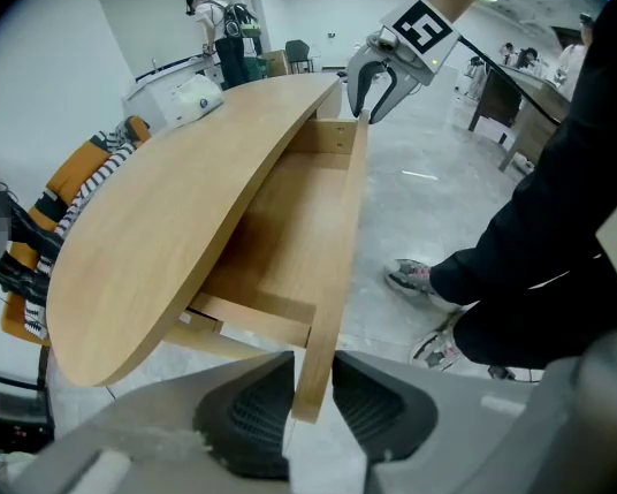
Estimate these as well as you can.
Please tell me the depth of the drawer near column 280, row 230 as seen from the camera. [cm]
22.4 centimetres

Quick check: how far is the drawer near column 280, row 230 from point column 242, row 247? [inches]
2.1 inches

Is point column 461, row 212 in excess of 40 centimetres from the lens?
Yes

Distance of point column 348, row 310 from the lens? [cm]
50.2 centimetres

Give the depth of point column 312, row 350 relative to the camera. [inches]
3.9 inches

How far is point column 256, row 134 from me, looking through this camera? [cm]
20.1 centimetres

